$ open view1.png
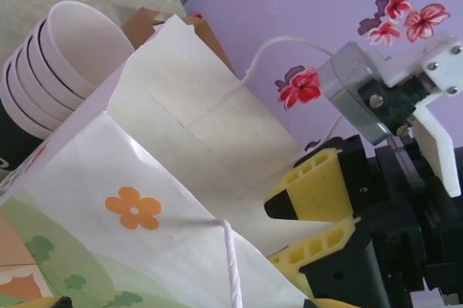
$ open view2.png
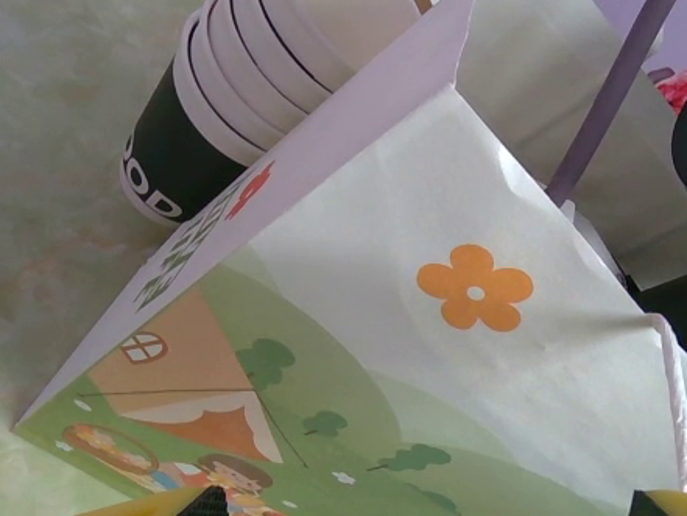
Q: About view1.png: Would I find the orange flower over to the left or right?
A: left
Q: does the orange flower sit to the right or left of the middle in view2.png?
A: right
